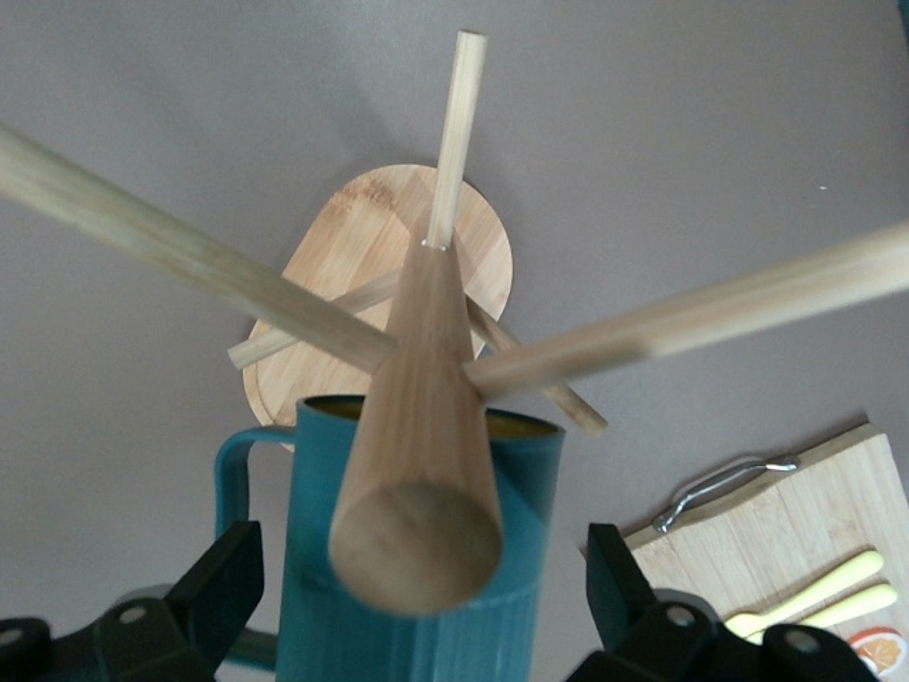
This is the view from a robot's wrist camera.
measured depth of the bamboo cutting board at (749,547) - 429 millimeters
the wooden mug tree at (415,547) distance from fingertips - 96 millimeters
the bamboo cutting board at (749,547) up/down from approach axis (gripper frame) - Down by 118 millimeters
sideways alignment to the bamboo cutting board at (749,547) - Right by 238 millimeters
